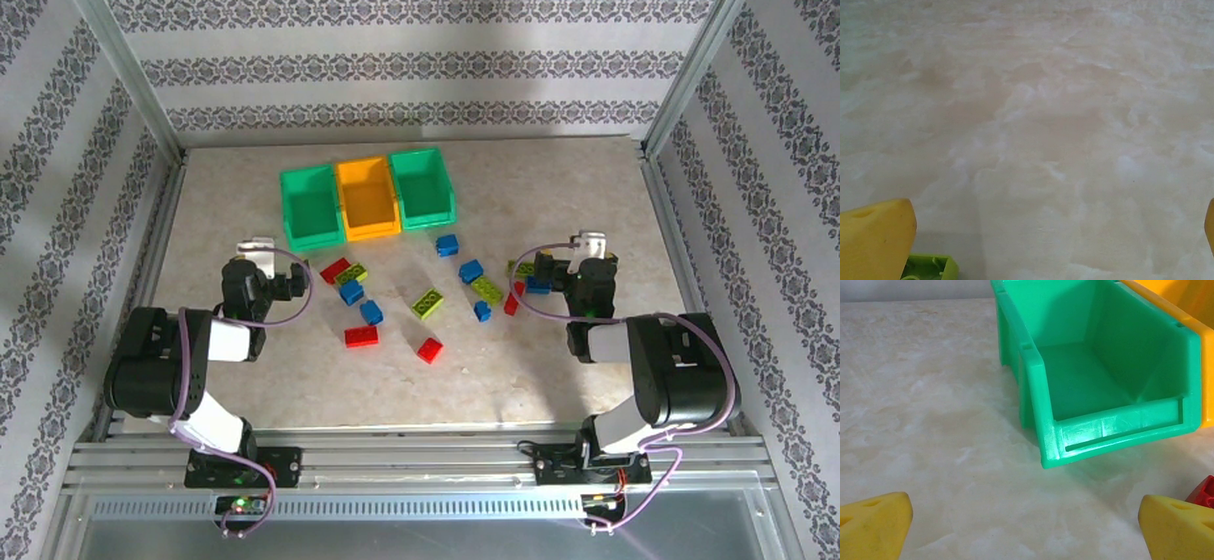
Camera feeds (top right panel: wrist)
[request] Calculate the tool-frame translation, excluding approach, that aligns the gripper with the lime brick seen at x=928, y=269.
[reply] 64 millimetres to the left and 62 millimetres down
